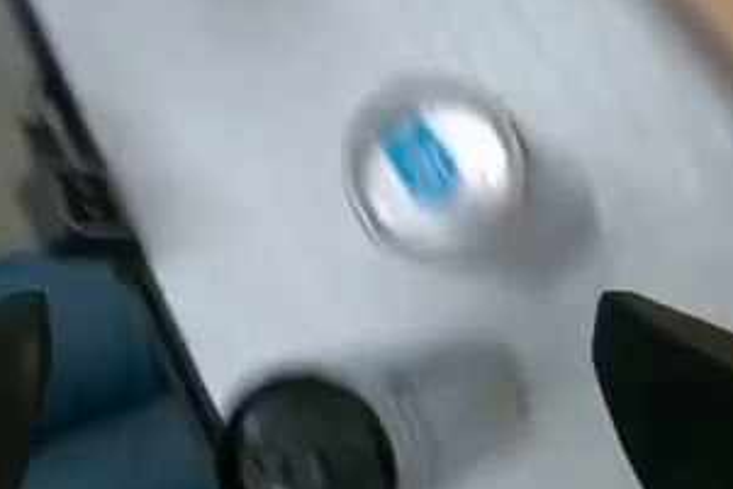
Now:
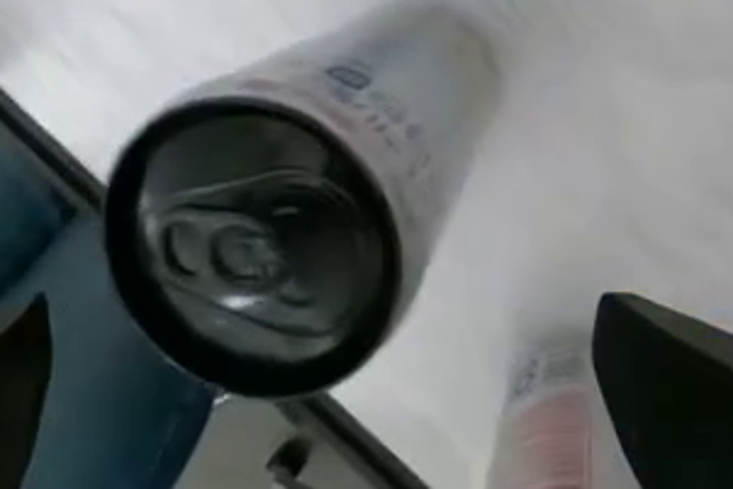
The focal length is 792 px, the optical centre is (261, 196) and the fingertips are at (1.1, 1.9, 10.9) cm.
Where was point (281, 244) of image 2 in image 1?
[326, 474]
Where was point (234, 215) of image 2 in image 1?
[306, 447]
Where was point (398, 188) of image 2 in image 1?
[406, 460]
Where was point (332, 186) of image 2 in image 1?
[367, 447]
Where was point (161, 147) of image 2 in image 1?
[274, 392]
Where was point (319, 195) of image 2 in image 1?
[357, 451]
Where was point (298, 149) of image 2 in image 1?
[354, 419]
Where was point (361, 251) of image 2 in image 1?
out of view
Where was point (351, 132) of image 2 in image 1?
[389, 418]
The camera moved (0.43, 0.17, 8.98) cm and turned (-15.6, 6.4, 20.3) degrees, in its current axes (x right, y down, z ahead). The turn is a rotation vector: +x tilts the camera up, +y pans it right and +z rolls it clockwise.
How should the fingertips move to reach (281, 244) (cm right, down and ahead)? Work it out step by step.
Same point in image 1: (326, 474)
Lens distortion: small, but the parallax is too slight for a reliable depth
Depth ≈ 13.0 cm
Right of the camera = (x - centre x) * depth / focal length = (281 - 261) * 13.0 / 792 = 0.3 cm
Down from the camera = (y - centre y) * depth / focal length = (244 - 196) * 13.0 / 792 = 0.8 cm
Offset = (right, down, depth) - fingertips = (0.3, 0.8, 13.0) - (1.1, 1.9, 10.9) = (-0.8, -1.1, 2.1) cm
Between the fingers? no
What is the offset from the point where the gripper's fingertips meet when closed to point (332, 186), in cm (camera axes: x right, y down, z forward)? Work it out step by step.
Same point in image 1: (367, 447)
Lens distortion: small, but the parallax is too slight for a reliable depth
Depth ≈ 12.5 cm
Right of the camera = (x - centre x) * depth / focal length = (332 - 261) * 12.5 / 792 = 1.1 cm
Down from the camera = (y - centre y) * depth / focal length = (186 - 196) * 12.5 / 792 = -0.2 cm
Offset = (right, down, depth) - fingertips = (1.1, -0.2, 12.5) - (1.1, 1.9, 10.9) = (0.0, -2.1, 1.6) cm
Between the fingers? no
